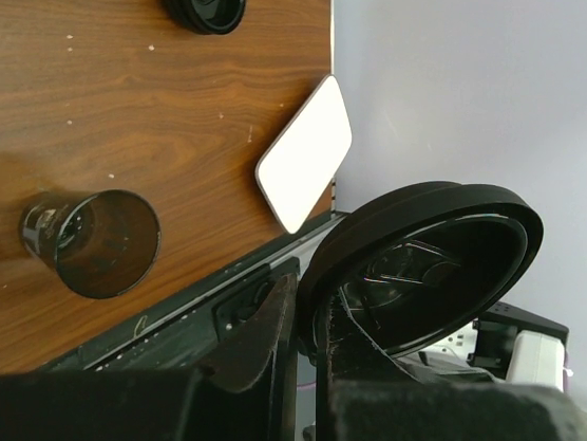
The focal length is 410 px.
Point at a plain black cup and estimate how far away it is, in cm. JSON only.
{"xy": [97, 239], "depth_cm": 38.9}
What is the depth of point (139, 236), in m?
0.370
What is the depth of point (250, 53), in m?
0.557
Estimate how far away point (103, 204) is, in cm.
37.3
